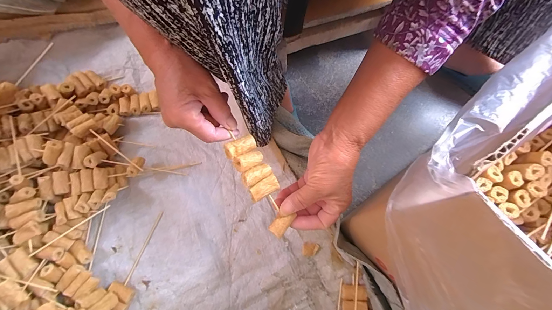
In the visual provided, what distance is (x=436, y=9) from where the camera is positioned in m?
0.233

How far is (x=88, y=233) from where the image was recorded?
42.4 cm

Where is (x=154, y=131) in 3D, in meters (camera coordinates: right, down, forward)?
(-0.243, -0.047, 0.493)

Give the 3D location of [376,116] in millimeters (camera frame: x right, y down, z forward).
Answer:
(111, -42, 272)

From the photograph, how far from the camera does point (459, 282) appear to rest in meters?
0.144

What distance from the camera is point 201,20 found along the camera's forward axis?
0.569 feet

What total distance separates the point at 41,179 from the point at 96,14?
357 millimetres

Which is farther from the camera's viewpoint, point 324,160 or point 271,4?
point 324,160

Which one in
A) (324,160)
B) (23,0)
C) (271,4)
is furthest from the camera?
(23,0)

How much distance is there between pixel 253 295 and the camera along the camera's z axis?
1.273 feet

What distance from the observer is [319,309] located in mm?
378

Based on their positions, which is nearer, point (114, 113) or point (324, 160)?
point (324, 160)

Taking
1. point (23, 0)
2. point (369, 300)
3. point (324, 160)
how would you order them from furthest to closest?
point (23, 0)
point (369, 300)
point (324, 160)

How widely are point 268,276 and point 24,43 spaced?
653mm

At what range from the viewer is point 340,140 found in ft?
0.914

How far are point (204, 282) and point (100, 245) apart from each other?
0.636 feet

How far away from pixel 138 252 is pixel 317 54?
52.1 cm

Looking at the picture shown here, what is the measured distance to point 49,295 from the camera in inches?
14.89

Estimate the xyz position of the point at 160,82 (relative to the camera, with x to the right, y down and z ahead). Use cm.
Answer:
(-12.7, -8.1, 27.3)

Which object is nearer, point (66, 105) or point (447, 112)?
point (66, 105)

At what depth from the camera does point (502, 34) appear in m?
0.385

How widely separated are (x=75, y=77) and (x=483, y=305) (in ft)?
2.090
